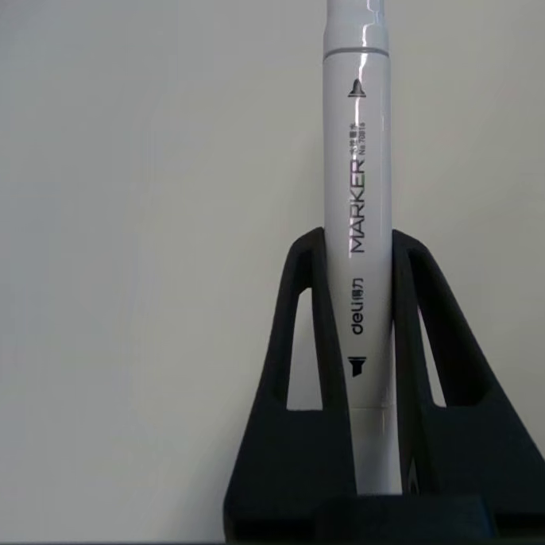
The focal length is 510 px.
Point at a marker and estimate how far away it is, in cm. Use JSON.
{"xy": [356, 39], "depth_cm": 11.0}
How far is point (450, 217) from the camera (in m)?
0.197
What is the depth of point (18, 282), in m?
0.201
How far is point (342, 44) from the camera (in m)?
0.110
